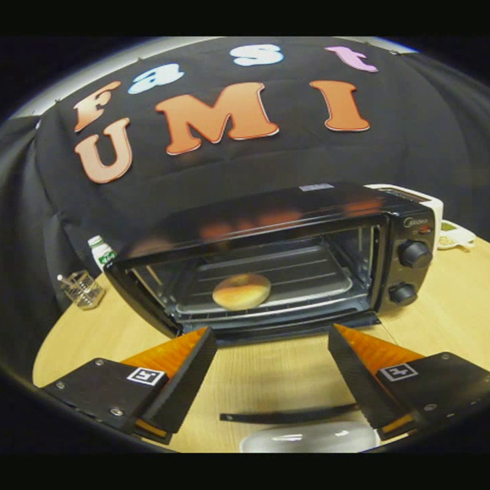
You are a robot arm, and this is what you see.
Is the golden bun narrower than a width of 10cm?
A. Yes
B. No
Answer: A.
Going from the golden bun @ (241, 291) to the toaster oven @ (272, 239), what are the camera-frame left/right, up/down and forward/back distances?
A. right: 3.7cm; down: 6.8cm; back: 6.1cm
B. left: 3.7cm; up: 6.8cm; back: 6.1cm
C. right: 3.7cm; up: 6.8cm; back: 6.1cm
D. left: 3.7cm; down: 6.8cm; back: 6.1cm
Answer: C.
